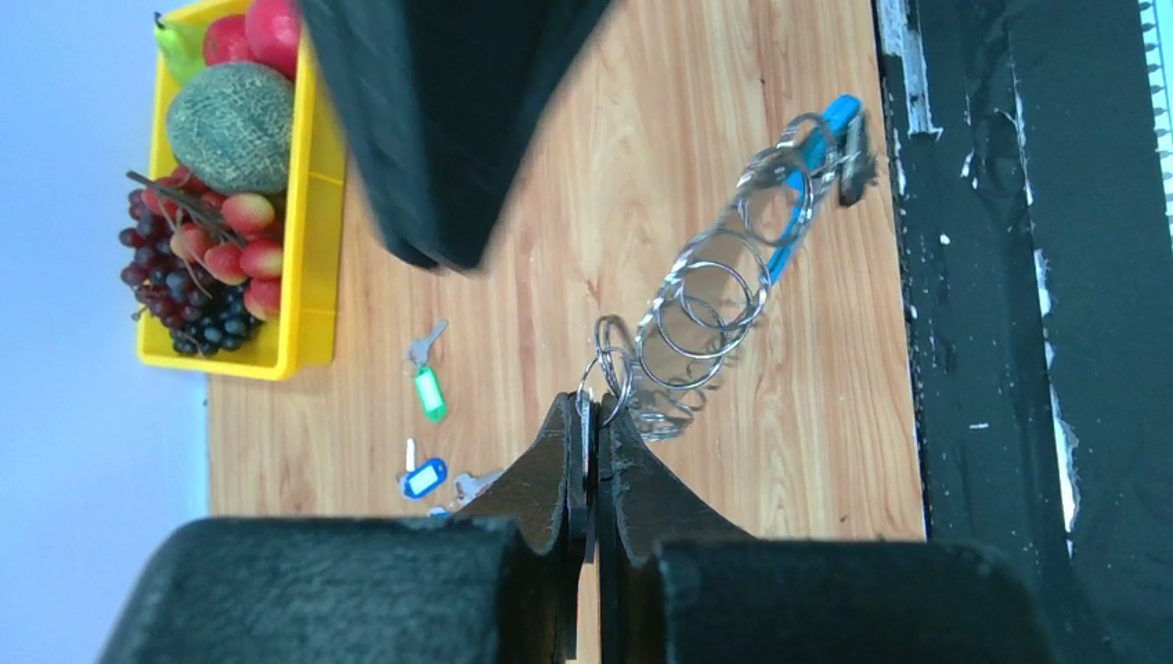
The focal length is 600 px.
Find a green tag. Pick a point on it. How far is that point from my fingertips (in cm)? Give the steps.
Where the fingertips would meet: pixel (591, 408), depth ~ 14.9 cm
Green tag: pixel (429, 393), depth ~ 50.9 cm
Forward = object depth - fingertip depth = 50.9 - 14.9 = 36.0 cm
Right of the fingertips ~ -14.2 cm
Down from the fingertips ~ 3.0 cm
Straight-line distance = sqrt(forward**2 + right**2 + down**2) = sqrt(36.0**2 + (-14.2)**2 + 3.0**2) = 38.8 cm
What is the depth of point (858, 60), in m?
0.36
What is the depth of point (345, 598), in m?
0.03
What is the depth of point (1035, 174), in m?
0.32
